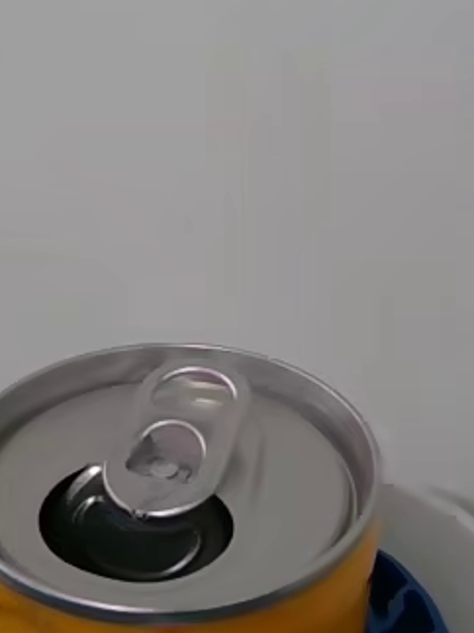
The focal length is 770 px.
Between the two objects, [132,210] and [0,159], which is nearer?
[132,210]

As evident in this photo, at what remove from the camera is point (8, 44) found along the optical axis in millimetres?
325

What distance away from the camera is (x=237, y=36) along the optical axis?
0.261 meters

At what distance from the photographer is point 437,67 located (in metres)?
0.229

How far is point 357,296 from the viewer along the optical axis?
0.949 ft

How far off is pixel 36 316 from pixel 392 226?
226mm

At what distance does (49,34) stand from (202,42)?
0.253 ft

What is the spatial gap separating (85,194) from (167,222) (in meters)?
0.048

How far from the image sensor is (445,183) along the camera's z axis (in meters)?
0.247

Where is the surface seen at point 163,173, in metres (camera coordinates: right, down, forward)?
(-0.030, -0.059, 0.314)

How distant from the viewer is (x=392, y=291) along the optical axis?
0.280 m

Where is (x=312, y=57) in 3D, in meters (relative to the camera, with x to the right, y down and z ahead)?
(0.024, -0.084, 0.251)

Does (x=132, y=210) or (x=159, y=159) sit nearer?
(x=159, y=159)

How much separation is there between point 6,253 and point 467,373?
24.7 cm

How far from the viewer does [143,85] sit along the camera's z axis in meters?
0.295

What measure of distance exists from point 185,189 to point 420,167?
10.0 centimetres

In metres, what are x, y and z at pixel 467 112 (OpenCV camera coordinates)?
(0.067, -0.060, 0.232)

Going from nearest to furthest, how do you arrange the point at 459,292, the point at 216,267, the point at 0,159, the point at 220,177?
the point at 459,292, the point at 220,177, the point at 216,267, the point at 0,159

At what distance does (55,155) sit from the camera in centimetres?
34.6

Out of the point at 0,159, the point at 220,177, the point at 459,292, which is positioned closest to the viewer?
the point at 459,292

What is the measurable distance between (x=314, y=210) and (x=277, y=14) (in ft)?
0.226

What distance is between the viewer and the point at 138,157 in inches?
12.49
